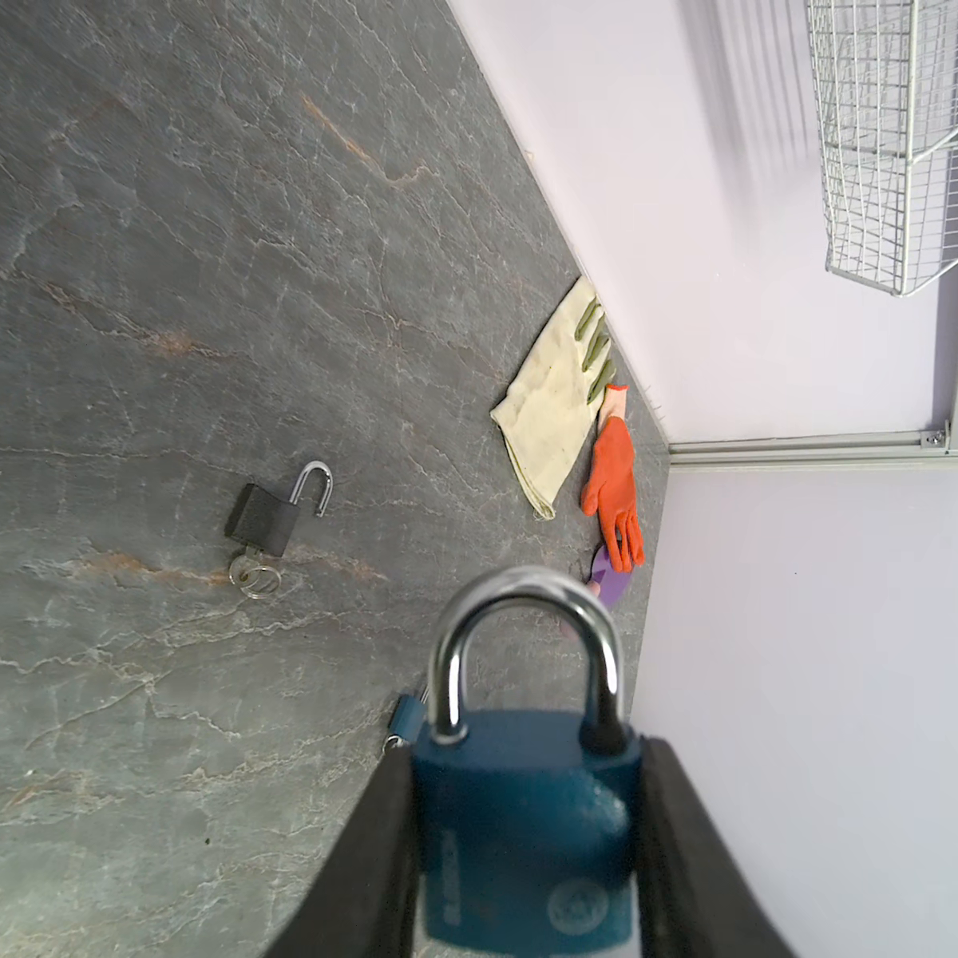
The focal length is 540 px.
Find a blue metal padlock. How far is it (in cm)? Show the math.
Position in the image: (524, 780)
Edge pixels: (413, 761), (639, 761)
Apparent span = 639 - 413 = 226 px
True span ≈ 3.5 cm
Depth = focal length * true span / apparent span = 540 * 3.5 / 226 = 8.4 cm
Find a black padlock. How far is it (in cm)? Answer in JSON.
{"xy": [263, 520], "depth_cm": 28.6}
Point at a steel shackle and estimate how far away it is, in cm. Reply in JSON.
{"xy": [518, 587], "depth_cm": 8.6}
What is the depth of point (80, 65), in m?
0.23
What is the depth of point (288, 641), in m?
0.31
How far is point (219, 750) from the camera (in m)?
0.28
